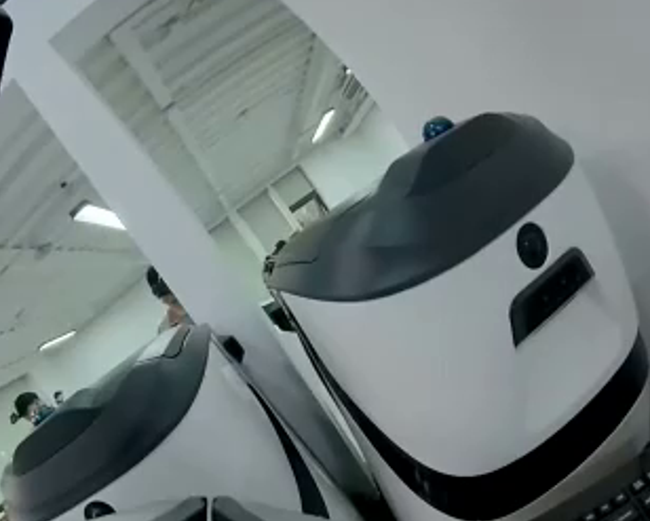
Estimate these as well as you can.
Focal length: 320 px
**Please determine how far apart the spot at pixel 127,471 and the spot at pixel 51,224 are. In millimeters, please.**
3048

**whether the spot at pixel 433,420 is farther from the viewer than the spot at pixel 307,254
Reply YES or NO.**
NO

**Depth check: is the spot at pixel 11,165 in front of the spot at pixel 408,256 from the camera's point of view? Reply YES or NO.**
NO

